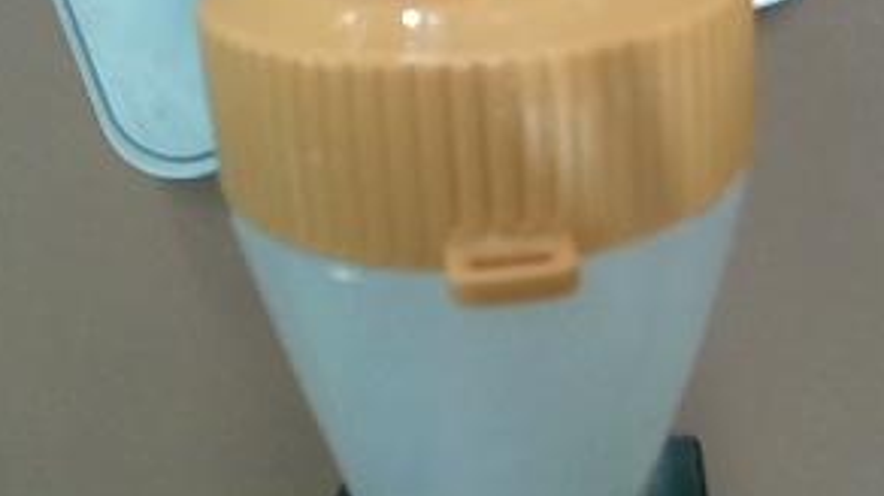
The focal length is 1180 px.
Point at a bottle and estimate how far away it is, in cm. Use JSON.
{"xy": [482, 74], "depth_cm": 9.1}
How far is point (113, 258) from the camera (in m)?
0.357
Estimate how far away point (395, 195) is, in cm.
9.3
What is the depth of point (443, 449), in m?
0.107
